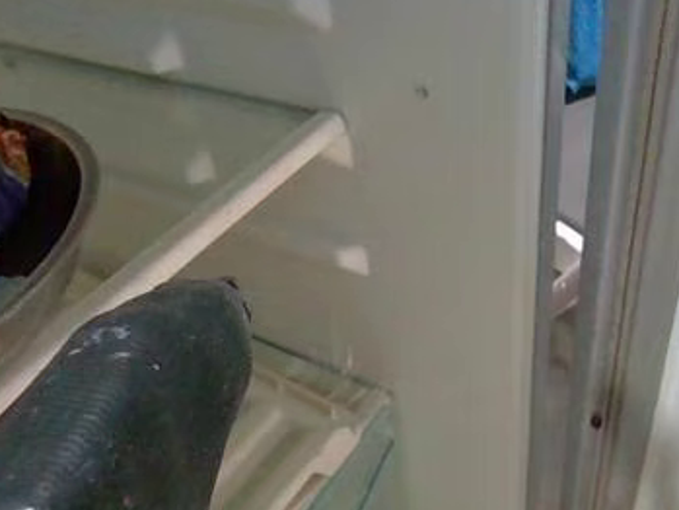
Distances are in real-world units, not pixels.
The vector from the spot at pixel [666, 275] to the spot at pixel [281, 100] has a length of 0.179 meters.
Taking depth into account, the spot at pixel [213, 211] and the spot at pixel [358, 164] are 0.070 meters apart.
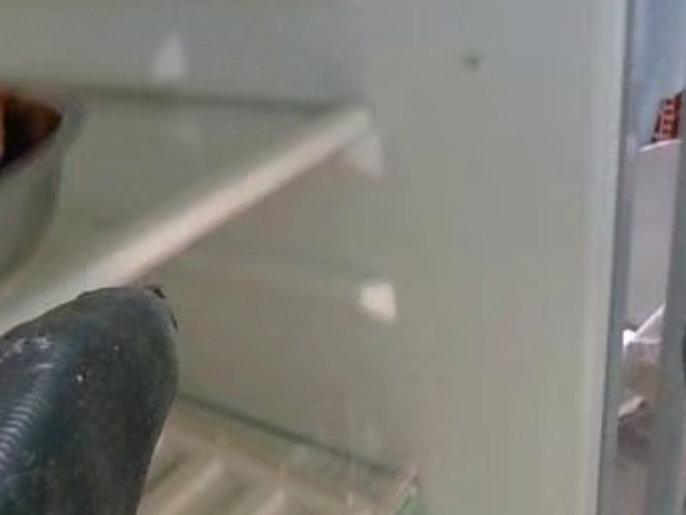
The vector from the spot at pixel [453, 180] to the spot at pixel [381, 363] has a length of 0.094 meters.
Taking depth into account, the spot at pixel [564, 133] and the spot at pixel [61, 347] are 0.208 meters apart.
